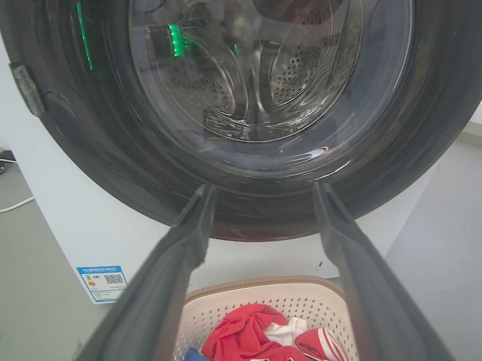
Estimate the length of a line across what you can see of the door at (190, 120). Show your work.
Physical size ~ 48.0 cm
Opposite edges: (40, 120), (468, 120)
Size in the image = 468 - 40 = 428 px
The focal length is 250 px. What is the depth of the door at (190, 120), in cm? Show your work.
Distance = focal length * physical size / size in the image = 250 * 48.0 / 428 = 28.0 cm
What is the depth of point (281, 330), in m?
0.431
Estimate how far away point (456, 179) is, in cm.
106.6
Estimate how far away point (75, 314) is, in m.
0.469
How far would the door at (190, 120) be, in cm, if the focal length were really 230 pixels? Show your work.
Distance = focal length * physical size / size in the image = 230 * 48.0 / 428 = 25.8 cm
